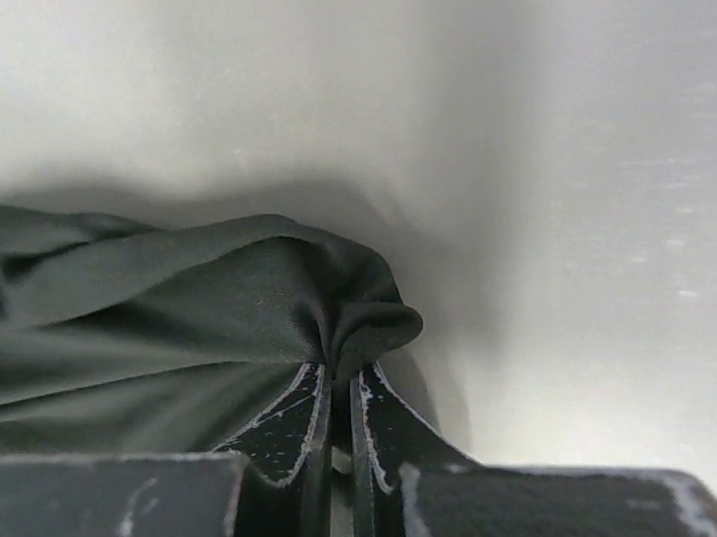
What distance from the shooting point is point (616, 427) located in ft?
0.48

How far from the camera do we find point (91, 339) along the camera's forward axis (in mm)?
165

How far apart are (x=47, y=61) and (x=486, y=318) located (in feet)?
0.48

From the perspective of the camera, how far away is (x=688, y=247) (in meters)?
0.12

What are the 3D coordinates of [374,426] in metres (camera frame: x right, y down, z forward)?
(0.003, 0.027, 0.089)

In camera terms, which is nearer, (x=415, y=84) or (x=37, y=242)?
(x=415, y=84)

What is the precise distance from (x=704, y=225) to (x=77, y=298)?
172 mm

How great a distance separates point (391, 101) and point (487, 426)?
10.1 cm

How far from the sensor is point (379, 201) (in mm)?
138

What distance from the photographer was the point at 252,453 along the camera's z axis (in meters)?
0.08

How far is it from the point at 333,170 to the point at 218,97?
0.04 meters

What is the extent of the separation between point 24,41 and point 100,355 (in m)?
0.10

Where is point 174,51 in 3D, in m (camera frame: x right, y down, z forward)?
(-0.048, -0.057, 0.137)

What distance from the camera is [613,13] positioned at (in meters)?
0.10

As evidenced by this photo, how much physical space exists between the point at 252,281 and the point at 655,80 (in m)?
0.11

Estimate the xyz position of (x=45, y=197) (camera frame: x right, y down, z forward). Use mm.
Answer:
(-105, -24, 174)

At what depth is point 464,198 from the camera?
131 millimetres

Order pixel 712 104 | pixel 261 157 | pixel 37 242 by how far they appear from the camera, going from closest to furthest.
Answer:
pixel 712 104, pixel 261 157, pixel 37 242

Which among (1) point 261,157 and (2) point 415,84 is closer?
(2) point 415,84

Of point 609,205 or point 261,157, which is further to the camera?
point 261,157

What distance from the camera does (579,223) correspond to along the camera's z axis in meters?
0.12

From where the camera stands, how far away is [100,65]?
14.6cm

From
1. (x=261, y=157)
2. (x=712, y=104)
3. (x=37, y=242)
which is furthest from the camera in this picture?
(x=37, y=242)
